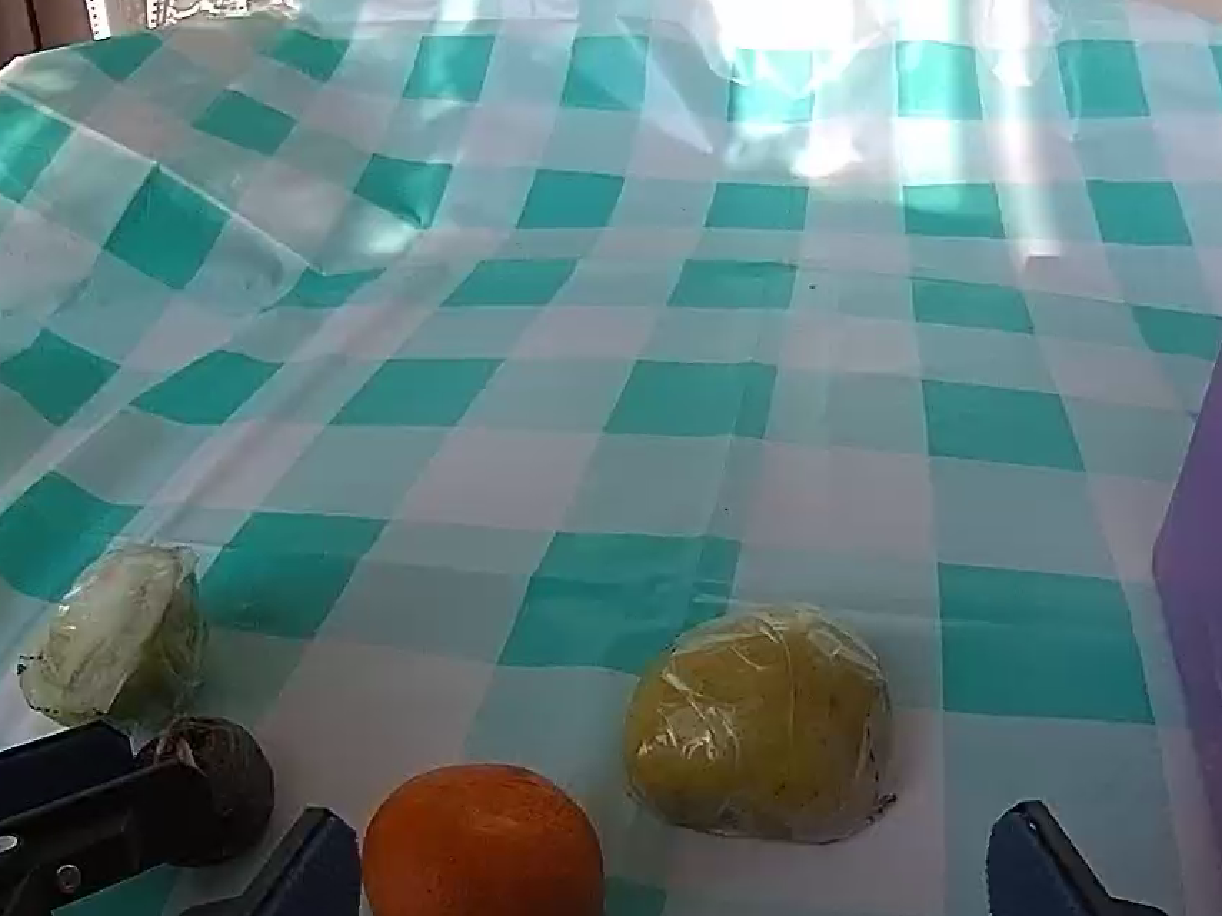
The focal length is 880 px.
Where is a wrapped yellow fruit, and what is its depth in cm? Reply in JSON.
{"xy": [756, 723], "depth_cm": 17.5}
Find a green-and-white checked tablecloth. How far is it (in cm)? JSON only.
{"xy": [813, 322], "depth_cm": 36.8}
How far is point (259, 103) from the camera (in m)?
0.459
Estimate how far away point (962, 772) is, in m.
0.191
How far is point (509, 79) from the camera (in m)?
0.521
